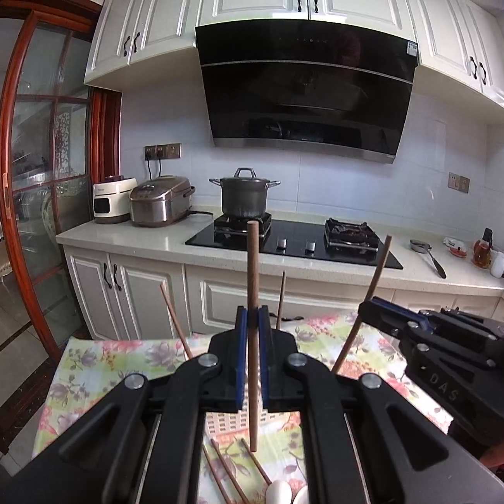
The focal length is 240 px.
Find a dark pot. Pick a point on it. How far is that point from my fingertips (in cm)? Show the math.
Where the fingertips would meet: at (252, 317), depth ≈ 13.1 cm
Dark pot: at (244, 195), depth ≈ 91.1 cm
Ahead = object depth − fingertip depth = 91.1 − 13.1 = 78.0 cm
Right of the fingertips ≈ -3.2 cm
Down from the fingertips ≈ -26.8 cm
Total distance = √(ahead² + right² + down²) = √(78.0² + (-3.2)² + (-26.8)²) = 82.5 cm
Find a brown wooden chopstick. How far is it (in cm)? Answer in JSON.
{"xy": [216, 445], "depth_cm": 29.0}
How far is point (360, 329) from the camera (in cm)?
58.6
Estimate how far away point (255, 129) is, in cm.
100.9
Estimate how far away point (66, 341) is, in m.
1.14
